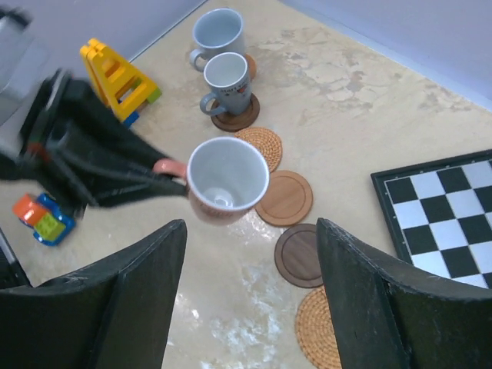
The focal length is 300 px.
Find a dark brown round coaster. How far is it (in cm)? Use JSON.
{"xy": [298, 254], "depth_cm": 42.3}
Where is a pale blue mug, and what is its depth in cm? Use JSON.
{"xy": [217, 31], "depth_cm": 52.0}
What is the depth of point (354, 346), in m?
0.09
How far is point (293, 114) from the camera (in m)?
0.52
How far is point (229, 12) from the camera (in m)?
0.50
